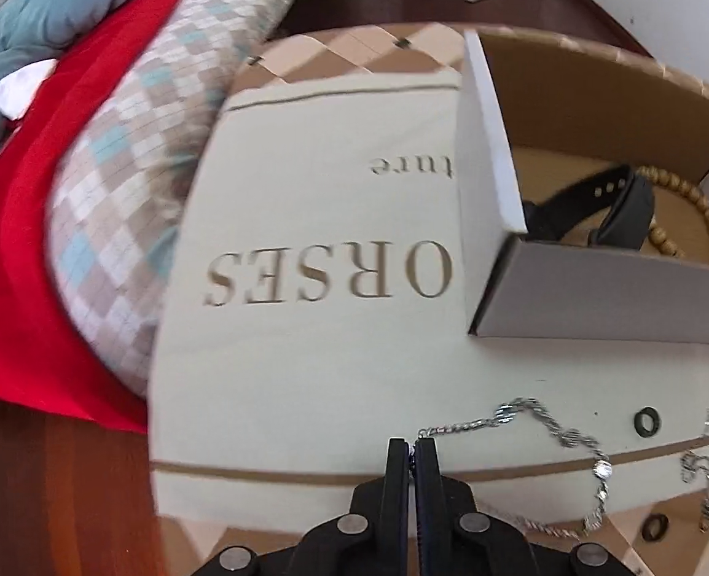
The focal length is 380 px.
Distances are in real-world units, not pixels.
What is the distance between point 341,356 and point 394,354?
2.1 cm

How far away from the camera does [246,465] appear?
0.444ft

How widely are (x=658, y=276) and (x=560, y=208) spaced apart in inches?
2.60

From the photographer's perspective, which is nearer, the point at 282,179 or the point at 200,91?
the point at 282,179

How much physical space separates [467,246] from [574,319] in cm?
5.2

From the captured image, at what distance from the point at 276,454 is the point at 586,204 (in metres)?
0.169

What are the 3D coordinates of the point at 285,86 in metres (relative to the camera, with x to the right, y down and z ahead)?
(-0.054, -0.148, 0.245)

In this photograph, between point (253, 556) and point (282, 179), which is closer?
point (253, 556)

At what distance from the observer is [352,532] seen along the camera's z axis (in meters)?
0.067

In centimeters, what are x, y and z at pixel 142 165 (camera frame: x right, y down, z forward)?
(-15.7, -9.5, 23.7)

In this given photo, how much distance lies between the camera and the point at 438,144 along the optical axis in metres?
0.198

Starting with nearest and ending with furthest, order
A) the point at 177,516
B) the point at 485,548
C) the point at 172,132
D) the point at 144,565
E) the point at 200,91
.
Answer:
1. the point at 485,548
2. the point at 177,516
3. the point at 172,132
4. the point at 200,91
5. the point at 144,565

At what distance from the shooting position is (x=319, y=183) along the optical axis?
194 mm

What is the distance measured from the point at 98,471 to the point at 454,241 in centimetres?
80.0

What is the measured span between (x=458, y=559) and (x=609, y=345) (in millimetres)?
123

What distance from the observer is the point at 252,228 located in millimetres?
187

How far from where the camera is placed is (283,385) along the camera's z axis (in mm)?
148

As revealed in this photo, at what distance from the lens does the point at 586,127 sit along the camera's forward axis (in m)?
0.167

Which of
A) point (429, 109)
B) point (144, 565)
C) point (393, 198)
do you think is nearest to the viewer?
point (393, 198)

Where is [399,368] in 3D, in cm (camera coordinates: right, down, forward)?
(1.7, 3.2, 14.5)

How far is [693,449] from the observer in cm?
10.7

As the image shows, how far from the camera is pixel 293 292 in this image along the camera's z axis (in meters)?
0.166

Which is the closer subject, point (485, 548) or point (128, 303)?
point (485, 548)
